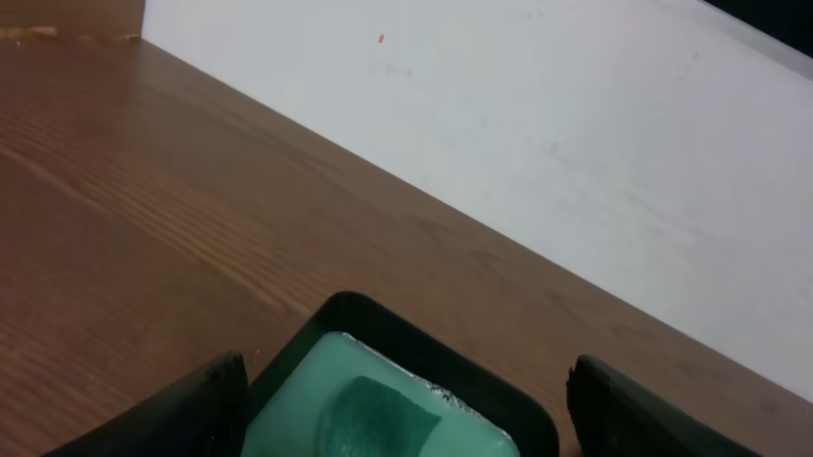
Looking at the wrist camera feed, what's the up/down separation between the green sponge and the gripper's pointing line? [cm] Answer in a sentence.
The up/down move of the end effector in its own frame that lines it up with the green sponge is 13.6 cm down.

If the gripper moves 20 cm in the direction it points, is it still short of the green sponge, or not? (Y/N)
N

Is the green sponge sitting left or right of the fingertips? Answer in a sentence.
In this image, the green sponge sits on the gripper's left.

